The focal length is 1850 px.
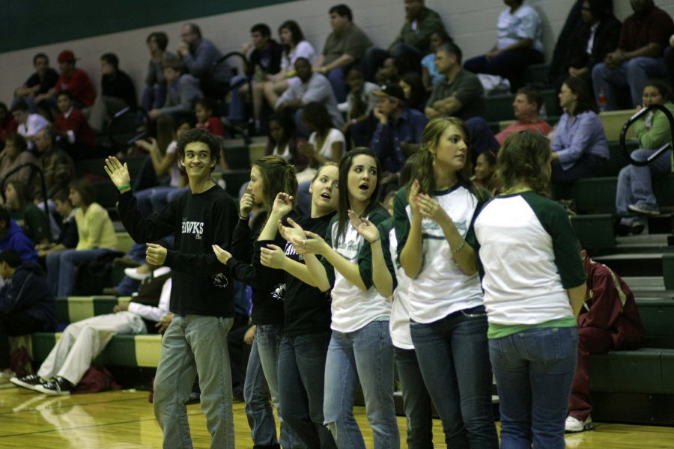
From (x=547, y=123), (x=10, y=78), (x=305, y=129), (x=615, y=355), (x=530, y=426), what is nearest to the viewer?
(x=530, y=426)

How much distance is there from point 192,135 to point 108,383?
6496mm

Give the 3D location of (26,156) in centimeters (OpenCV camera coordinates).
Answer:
(-343, -76, 2039)

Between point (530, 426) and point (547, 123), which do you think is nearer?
point (530, 426)

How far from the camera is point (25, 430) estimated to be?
10.9m

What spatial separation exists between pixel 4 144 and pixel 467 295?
60.5ft

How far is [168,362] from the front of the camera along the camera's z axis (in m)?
7.86

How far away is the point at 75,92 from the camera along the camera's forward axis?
24.1 m

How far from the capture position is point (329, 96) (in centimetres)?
1781

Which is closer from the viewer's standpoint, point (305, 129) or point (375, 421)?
point (375, 421)

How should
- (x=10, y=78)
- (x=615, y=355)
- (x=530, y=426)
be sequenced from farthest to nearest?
(x=10, y=78), (x=615, y=355), (x=530, y=426)

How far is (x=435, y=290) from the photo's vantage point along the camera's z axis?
6.10 meters

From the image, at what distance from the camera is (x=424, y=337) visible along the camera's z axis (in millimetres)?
6094

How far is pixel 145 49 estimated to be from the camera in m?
24.5

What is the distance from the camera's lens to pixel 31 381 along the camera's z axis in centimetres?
1420

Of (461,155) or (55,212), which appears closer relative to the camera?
(461,155)

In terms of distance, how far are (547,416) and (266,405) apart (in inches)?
126

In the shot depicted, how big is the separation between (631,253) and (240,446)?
3.76m

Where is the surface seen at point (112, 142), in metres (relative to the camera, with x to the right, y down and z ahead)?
(-2.63, -0.96, 21.61)

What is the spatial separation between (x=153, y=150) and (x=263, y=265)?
1098 cm

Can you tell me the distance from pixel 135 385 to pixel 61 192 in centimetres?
447

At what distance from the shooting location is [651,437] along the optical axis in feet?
30.0

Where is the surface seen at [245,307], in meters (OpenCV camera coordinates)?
(-0.64, 0.58, 12.84)
